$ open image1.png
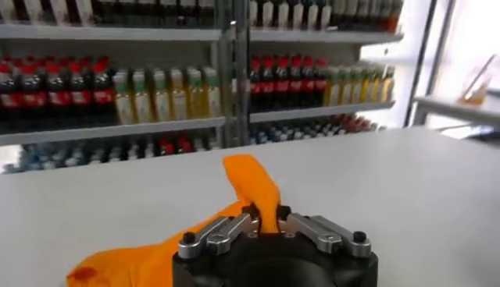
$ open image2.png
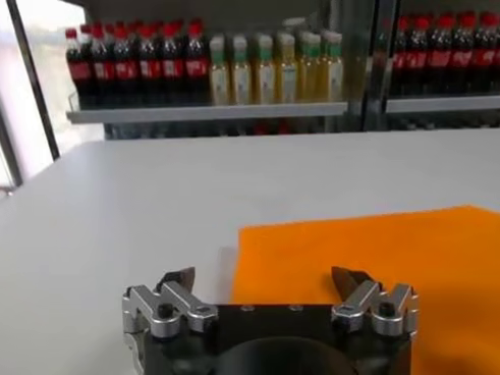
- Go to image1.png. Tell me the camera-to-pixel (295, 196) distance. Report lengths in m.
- 0.45 m
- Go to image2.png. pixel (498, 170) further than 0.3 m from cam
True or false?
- True
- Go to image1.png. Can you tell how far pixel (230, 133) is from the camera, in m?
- 1.16 m
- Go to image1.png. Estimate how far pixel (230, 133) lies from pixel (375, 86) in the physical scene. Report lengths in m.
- 0.84 m
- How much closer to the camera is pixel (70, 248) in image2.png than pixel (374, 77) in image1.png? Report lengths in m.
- 1.06 m
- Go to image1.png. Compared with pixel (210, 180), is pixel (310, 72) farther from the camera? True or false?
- True
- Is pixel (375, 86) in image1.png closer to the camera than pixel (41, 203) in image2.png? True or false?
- False
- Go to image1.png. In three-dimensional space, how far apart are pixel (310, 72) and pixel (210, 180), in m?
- 0.93 m
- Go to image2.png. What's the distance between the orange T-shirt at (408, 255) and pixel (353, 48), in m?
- 0.90 m
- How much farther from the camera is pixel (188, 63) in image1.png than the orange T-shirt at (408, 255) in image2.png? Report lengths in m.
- 1.08 m
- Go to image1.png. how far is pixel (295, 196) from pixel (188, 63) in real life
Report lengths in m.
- 1.12 m
